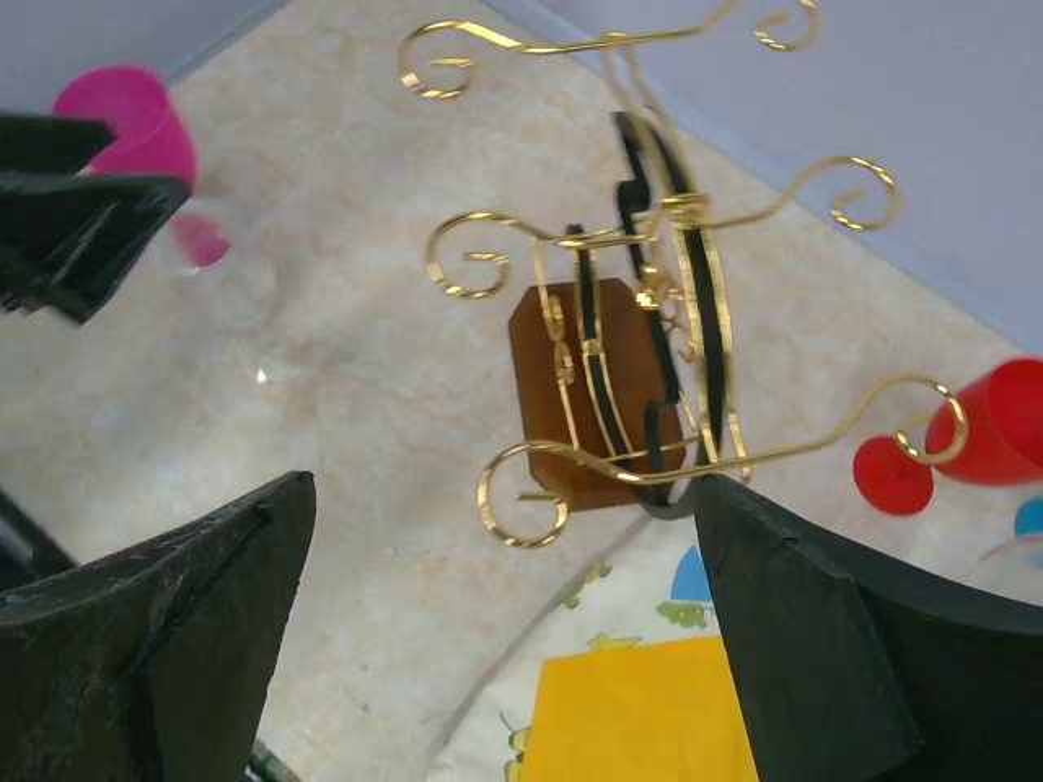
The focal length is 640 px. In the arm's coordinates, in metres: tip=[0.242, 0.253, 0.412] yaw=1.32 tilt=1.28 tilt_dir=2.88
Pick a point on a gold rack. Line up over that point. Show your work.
Gold rack: pixel (678, 212)
Going straight down, the gripper lands at: (484, 616)
Error right in the picture ≈ 0.086 m
Error up in the picture ≈ 0.163 m
Picture right, in the arm's axes = (cos(yaw), sin(yaw)) = (cos(1.32), sin(1.32)) = (0.248, 0.969)
Picture up, in the arm's axes = (-sin(yaw), cos(yaw)) = (-0.969, 0.248)
Move = error right * picture right + error up * picture up = 0.086 * (0.248, 0.969) + 0.163 * (-0.969, 0.248) = (-0.137, 0.124) m
New position = tip + move = (0.242, 0.253) + (-0.137, 0.124) = (0.105, 0.377) m
Distance to move = sqrt((-0.137)^2 + 0.124^2) = 0.185 m
Lined up to begin with (within 0.02 m)? 0.185 >= 0.02, so no
